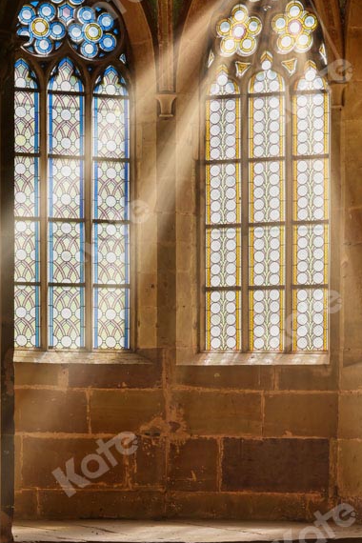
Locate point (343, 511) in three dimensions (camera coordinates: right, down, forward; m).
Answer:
(1.53, 2.26, 14.52)

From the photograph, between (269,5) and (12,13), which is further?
(269,5)

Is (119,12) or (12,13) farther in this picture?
(119,12)

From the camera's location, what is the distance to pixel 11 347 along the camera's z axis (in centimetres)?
1154

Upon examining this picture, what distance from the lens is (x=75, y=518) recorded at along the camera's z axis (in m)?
14.7

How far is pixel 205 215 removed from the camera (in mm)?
15742

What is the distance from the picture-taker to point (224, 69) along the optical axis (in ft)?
52.1

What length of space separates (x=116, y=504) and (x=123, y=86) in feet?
14.0

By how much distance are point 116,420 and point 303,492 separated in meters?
1.94

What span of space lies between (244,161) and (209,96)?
2.62ft

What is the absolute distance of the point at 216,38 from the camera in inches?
627

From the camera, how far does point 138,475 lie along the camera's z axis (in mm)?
15026

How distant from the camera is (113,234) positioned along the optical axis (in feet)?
51.1

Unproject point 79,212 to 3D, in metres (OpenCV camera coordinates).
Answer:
(-1.02, -0.59, 15.52)

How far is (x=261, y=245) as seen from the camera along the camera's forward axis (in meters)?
15.5

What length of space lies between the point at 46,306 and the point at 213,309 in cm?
171

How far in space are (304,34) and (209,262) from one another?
8.18 feet

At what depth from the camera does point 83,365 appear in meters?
15.0

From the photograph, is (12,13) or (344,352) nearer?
(12,13)

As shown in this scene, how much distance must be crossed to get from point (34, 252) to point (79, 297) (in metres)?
0.63

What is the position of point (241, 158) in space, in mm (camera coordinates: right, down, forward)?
(615, -1148, 15680)
